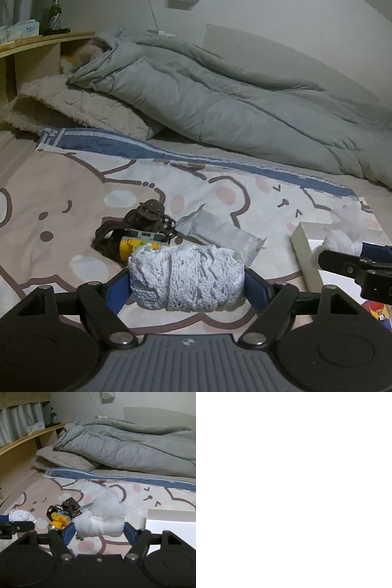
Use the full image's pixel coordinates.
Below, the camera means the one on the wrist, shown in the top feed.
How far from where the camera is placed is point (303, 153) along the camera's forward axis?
69.6 centimetres

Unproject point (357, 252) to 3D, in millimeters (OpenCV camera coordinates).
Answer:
(167, 53, 182)

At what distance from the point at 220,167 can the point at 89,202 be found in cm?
29.4

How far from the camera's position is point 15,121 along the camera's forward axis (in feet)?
1.582

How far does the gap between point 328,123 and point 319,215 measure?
45.1cm

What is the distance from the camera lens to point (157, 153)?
57.1cm

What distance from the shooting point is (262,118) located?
692 millimetres

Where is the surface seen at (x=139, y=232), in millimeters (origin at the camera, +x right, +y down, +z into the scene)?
(-86, 55, 330)

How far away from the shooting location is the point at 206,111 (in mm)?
649

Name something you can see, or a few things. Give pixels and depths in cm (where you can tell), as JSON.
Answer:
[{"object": "clear plastic bag", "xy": [219, 232]}, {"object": "cartoon-bear blanket", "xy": [38, 193], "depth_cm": 36.8}, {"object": "grey duvet", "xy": [234, 99], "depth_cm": 71.7}]

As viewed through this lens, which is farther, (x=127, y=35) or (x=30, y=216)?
(x=127, y=35)

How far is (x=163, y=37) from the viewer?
0.718 m

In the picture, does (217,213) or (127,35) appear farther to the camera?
(127,35)

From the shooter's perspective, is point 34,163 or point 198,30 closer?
point 34,163

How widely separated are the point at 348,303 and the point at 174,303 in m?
0.090

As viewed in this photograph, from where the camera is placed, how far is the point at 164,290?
11.5 centimetres

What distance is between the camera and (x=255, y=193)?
0.497m

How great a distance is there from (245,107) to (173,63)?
0.286 meters
